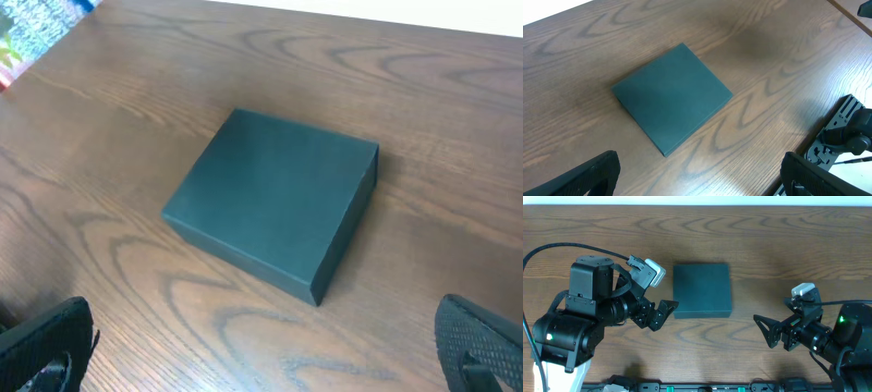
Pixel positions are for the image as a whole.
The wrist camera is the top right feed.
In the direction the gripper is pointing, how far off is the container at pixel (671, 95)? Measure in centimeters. About 27.7 centimeters.
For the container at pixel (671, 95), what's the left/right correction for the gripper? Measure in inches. 2.3 inches to the left, more or less.
